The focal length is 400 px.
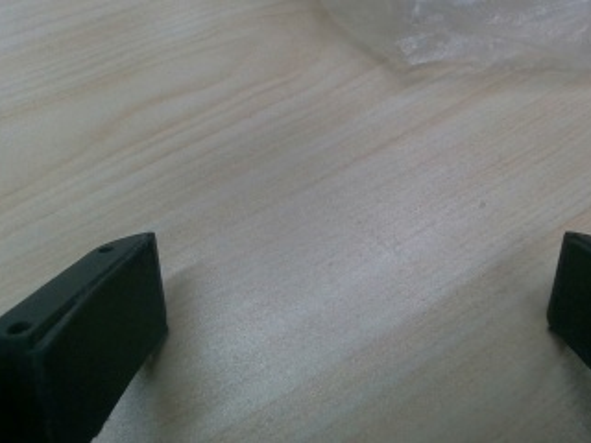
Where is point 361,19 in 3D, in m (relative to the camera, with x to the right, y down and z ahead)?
(0.024, -0.074, 0.145)

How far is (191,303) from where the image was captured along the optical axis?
0.335 ft

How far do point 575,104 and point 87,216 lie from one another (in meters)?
0.16

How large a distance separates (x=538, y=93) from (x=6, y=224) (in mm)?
169

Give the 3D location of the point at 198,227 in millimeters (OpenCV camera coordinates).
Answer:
(-27, 2, 111)

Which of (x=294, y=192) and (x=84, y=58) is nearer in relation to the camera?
(x=294, y=192)

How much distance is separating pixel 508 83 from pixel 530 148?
27mm

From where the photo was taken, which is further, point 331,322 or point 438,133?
point 438,133

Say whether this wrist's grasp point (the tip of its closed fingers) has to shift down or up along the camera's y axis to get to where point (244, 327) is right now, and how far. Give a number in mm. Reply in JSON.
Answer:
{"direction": "down", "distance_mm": 20}

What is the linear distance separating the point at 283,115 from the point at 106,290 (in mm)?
81

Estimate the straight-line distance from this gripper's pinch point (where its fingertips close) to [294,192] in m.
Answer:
0.02

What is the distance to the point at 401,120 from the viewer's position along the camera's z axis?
0.13m

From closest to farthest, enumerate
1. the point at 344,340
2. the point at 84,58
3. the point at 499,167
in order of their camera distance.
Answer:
the point at 344,340 → the point at 499,167 → the point at 84,58

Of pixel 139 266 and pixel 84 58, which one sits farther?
pixel 84 58

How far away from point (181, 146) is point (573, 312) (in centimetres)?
11.0

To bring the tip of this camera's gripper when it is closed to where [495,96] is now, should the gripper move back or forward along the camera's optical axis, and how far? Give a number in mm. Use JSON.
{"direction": "forward", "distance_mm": 18}

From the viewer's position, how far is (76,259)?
0.11 metres

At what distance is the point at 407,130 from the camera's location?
12.5 centimetres

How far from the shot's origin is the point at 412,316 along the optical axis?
3.87 inches

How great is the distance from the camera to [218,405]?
0.299 feet

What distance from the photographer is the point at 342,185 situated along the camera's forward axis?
116mm

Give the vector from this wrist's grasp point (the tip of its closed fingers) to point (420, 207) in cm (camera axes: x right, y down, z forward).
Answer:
(2.0, -1.0, 0.0)

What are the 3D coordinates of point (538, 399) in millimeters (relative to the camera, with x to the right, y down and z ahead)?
(56, 41, 89)

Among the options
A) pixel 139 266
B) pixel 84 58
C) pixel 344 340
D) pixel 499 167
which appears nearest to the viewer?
pixel 139 266

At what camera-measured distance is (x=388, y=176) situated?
0.385ft

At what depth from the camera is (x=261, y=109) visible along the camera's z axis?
130mm

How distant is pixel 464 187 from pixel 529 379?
0.174 feet
